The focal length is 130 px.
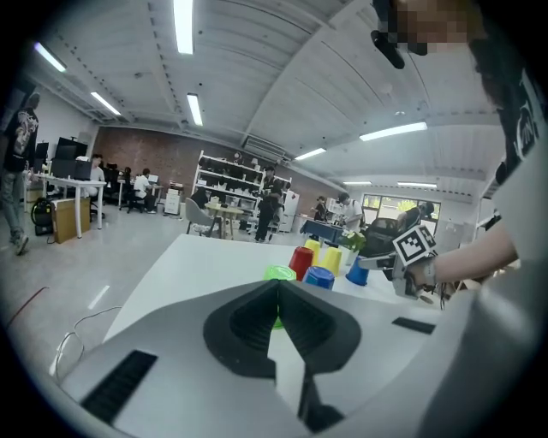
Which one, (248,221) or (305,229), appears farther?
(248,221)

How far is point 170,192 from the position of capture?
10.026 ft

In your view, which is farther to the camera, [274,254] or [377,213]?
[377,213]

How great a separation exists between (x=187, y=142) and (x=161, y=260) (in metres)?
4.81

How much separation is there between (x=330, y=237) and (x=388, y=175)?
11.943 feet

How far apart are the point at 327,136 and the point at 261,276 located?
3.56 m

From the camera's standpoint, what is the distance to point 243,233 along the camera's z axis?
3.43 meters

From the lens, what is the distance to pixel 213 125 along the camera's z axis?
10.139 feet

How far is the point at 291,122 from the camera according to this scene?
8.515 ft

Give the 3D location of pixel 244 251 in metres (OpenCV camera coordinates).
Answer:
(-0.106, 0.111, 0.421)

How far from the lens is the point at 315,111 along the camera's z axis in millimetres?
2041

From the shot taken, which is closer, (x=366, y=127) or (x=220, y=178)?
(x=366, y=127)

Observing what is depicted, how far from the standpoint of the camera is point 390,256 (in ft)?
0.82

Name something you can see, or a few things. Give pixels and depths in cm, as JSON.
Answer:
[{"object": "green cup", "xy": [279, 274], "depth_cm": 18.0}]

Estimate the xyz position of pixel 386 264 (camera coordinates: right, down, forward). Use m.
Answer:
(0.271, 0.115, 0.251)

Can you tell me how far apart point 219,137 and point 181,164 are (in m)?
1.52

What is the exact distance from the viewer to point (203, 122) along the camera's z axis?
2.98 metres

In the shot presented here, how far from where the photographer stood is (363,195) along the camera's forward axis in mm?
4811
